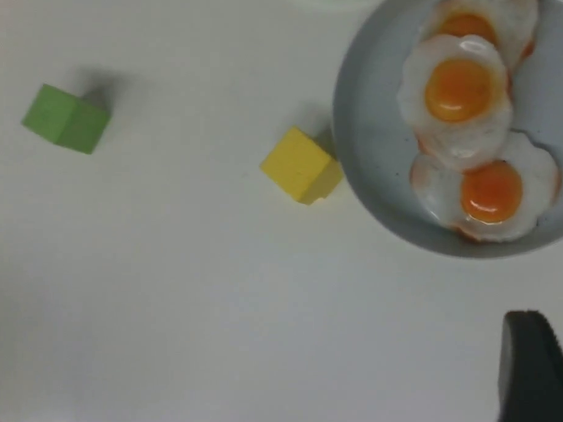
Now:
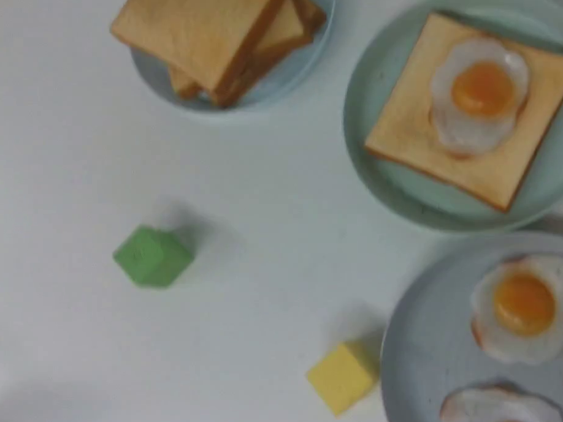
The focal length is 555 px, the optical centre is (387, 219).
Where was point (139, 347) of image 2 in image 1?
[84, 227]
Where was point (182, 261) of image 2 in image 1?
[103, 120]
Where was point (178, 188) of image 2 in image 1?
[82, 58]
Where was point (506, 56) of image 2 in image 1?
out of view
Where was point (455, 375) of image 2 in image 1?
[415, 139]
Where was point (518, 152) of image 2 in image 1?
out of view
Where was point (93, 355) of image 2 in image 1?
[38, 252]
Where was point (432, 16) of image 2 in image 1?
out of view
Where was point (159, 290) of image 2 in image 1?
[90, 164]
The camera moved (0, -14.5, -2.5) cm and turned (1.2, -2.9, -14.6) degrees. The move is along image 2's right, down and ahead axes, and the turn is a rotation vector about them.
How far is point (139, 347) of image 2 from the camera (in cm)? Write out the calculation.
Same point in image 1: (84, 227)
Lens distortion: small
Without the rotation = (84, 227) rotated by (-1.2, 2.9, 14.6) degrees = (126, 167)
Disparity in y = 167 − 347 = -180 px
Pixels from centre = 167 − 219 = -52 px
Depth = (focal length × move down − pixels from centre × move ahead) / disparity = (555 × (-14.5) − (-52) × (-2.5)) / (-180) = (-8047.5 − 130) / (-180) = -8177.5 / (-180) = 45.4 cm
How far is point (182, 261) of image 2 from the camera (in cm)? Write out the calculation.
Same point in image 1: (103, 120)
Lens distortion: small
Without the rotation = (103, 120) rotated by (-1.2, 2.9, 14.6) degrees = (170, 71)
Disparity in y = 71 − 261 = -190 px
Pixels from centre = 71 − 219 = -148 px
Depth = (focal length × move down − pixels from centre × move ahead) / disparity = (555 × (-14.5) − (-148) × (-2.5)) / (-190) = (-8047.5 − 370) / (-190) = -8417.5 / (-190) = 44.3 cm
